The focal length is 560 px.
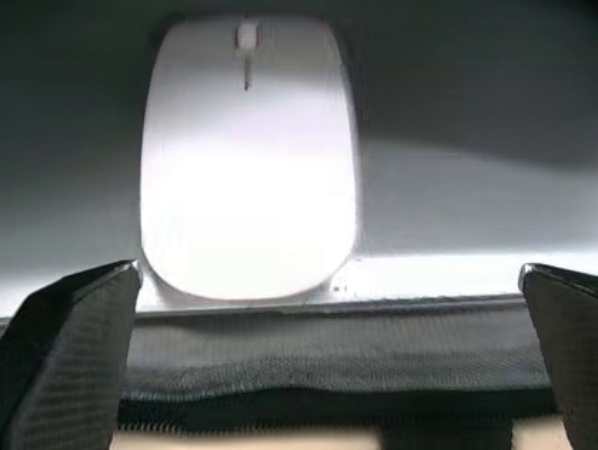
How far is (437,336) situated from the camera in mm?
146

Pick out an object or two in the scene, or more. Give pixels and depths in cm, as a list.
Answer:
- white mouse (247, 155): 14.0 cm

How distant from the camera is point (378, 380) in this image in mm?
143

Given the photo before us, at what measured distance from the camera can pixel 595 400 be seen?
3.06 inches

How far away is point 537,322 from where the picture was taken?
0.328 ft

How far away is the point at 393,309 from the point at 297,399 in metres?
0.033

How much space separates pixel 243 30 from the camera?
17.1 cm

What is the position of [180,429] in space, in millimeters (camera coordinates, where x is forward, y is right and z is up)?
(140, -30, -52)

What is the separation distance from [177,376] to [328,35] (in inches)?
4.29

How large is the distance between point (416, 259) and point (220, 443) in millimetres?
68

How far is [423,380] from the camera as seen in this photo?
0.143m

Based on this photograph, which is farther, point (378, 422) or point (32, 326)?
point (378, 422)

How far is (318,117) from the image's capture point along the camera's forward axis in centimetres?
14.7

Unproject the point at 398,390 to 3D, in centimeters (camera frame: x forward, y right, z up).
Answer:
(14.3, 2.5, -4.2)

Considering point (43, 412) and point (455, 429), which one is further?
point (455, 429)

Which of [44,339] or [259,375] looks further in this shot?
[259,375]

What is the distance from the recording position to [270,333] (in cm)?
14.7

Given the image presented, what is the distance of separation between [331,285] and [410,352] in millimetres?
28
